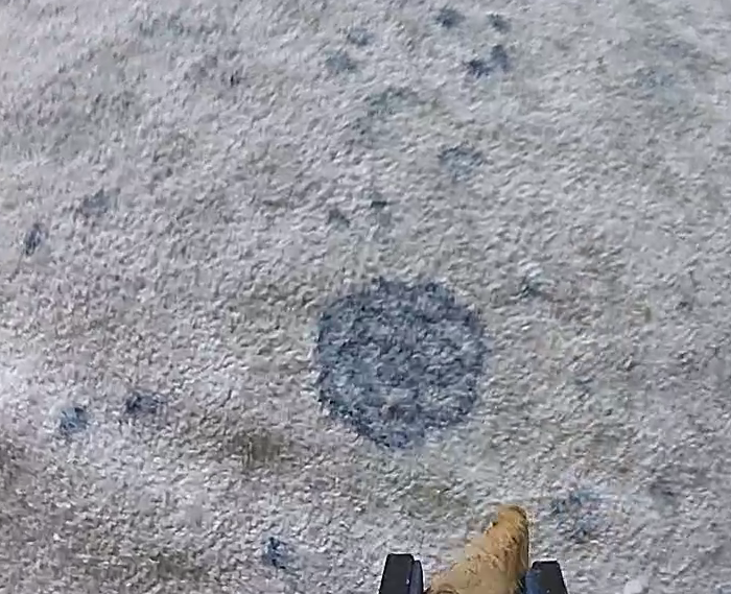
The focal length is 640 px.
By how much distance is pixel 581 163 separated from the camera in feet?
0.569

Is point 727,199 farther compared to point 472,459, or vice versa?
point 727,199

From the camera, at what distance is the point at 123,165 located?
0.504ft

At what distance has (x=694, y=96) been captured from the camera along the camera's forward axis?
0.197 m

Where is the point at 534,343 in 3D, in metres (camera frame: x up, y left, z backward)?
(-0.011, -0.039, -0.148)

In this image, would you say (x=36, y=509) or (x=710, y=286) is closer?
(x=36, y=509)

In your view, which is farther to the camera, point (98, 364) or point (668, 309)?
point (668, 309)

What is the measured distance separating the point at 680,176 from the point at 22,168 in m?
0.185

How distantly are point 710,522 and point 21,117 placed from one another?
0.686ft

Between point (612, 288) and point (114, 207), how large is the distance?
0.125 meters

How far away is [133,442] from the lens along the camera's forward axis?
0.127 metres

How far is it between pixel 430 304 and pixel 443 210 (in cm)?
2.6

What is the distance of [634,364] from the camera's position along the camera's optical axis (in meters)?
0.150

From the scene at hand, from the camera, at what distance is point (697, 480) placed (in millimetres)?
140

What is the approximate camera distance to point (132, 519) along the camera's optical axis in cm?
12.0

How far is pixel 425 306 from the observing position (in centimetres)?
14.8

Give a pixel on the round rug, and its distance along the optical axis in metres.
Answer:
[152,230], 0.147 metres

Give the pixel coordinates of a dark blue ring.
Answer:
[400,362]

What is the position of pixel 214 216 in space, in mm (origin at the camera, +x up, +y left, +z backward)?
(20, 36, -151)
